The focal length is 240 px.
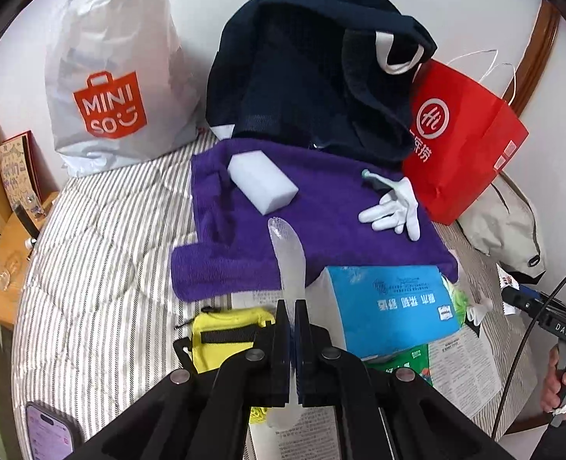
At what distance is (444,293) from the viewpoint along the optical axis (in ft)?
0.699

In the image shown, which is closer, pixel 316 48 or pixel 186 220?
pixel 186 220

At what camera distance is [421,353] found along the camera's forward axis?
21.0 cm

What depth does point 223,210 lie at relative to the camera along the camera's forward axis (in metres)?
0.249

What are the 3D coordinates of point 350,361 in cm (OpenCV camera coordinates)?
(2.2, 4.3, 6.7)

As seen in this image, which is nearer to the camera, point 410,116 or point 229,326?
point 229,326

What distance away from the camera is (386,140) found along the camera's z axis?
38.0cm

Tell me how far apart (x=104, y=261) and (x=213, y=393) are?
237 millimetres

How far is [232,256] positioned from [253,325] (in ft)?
0.210

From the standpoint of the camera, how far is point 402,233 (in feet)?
1.113

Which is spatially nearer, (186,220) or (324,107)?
(186,220)

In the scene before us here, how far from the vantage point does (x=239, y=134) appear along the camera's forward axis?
0.322 m

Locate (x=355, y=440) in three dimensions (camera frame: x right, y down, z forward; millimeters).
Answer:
(16, 47, 36)

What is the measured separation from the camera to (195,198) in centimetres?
23.3

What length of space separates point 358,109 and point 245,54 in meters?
0.219

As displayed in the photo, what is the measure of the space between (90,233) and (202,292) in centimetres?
17.2

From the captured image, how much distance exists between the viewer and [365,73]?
0.299 metres

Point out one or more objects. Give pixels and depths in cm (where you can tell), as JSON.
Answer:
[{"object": "striped bed", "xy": [100, 248], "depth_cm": 21.5}, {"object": "yellow pouch", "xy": [224, 335], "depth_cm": 18.3}, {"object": "translucent foam net sleeve", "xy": [288, 256]}, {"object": "white Miniso bag", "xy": [111, 81]}, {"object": "phone", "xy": [49, 438]}]
